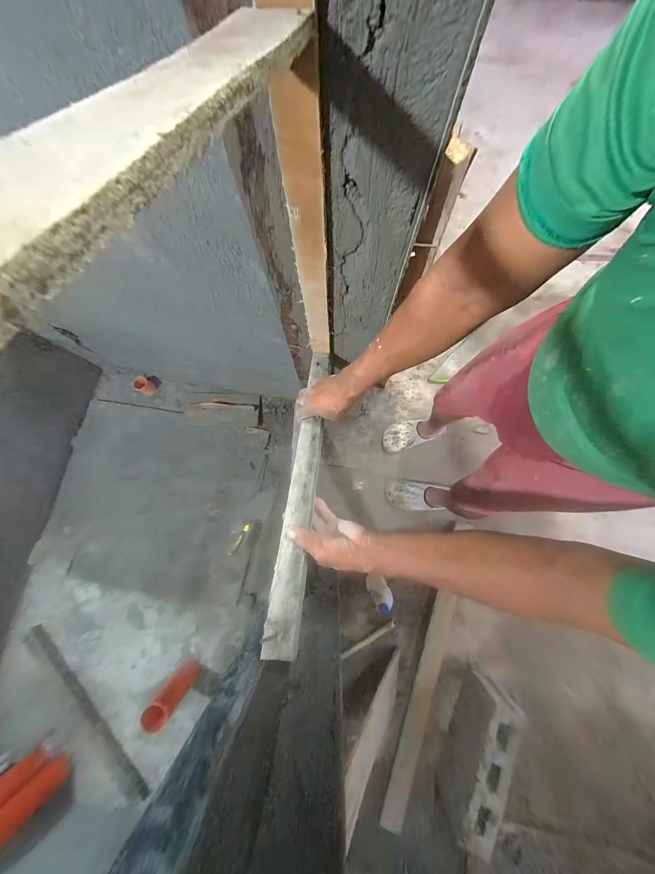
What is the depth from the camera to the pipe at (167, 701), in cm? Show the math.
Edge pixels: (196, 660), (144, 732)
Actual size across the view ≈ 29.6 cm
Size in the image = √((196 - 144)² + (732 - 660)²) = 89 px
Focal length ≈ 280 px
Depth = focal length × actual size / size in the image = 280 × 29.6 / 89 = 93.1 cm
